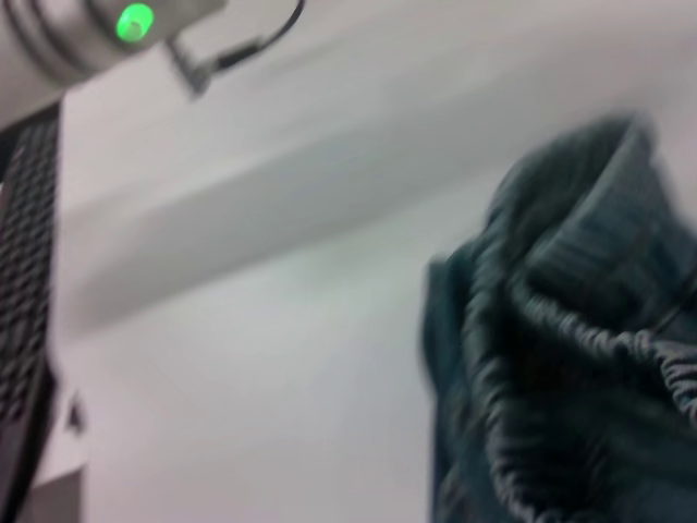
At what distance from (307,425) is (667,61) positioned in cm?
24.1

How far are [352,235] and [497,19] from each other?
0.491 ft

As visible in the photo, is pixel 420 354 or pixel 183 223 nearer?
pixel 420 354

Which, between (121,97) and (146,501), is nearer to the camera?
(146,501)

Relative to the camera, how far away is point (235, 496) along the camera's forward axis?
28.6 centimetres

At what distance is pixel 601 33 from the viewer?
0.340 m

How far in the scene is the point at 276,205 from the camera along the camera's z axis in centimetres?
36.0

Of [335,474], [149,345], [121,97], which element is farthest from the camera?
[121,97]

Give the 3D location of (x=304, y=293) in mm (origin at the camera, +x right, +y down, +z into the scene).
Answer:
(-25, 15, 326)

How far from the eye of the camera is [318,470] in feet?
0.918

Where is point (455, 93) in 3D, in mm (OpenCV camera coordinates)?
(54, -91, 354)

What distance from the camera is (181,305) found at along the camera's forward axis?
13.67 inches

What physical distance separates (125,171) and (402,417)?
245 mm

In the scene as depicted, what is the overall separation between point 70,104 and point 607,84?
35.2cm

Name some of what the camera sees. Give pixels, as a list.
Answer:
- gathered waist (577, 327)

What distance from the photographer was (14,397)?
35.3 centimetres

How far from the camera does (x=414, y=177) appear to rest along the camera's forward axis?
1.109 feet

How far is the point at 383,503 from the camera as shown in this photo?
26.4cm
